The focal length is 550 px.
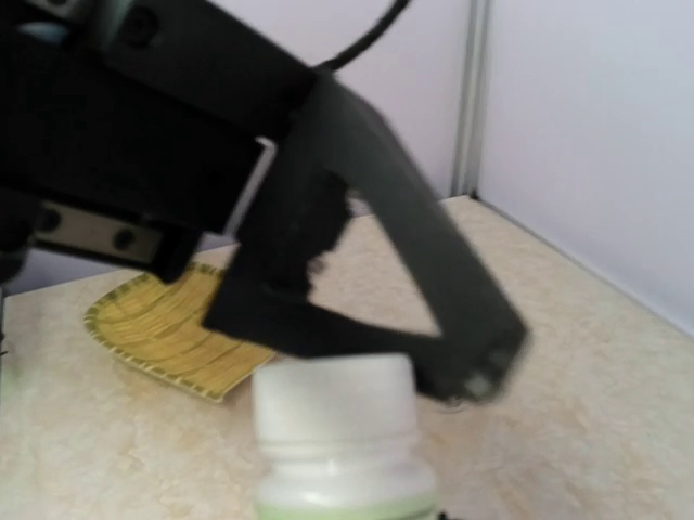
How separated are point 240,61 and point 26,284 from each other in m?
0.70

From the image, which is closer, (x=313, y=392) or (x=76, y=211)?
(x=313, y=392)

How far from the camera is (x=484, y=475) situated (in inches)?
16.69

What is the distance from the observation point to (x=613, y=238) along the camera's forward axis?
2.301 feet

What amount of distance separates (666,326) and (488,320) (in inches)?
24.54

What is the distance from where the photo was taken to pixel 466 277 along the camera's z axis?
9.1 centimetres

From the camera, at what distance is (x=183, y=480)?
41.5 cm

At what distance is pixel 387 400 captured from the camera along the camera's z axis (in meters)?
0.07

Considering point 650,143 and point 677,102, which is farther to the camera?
point 650,143

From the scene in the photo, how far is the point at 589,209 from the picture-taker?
730mm

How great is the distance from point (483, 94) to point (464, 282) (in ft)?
2.79

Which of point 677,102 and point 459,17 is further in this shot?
point 459,17

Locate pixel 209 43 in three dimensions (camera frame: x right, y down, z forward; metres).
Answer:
(-0.026, -0.044, 0.105)

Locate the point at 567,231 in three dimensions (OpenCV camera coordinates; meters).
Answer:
(0.331, -0.042, 0.776)

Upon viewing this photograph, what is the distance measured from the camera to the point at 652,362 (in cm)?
53.9

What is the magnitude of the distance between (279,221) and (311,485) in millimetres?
67

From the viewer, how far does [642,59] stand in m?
0.59
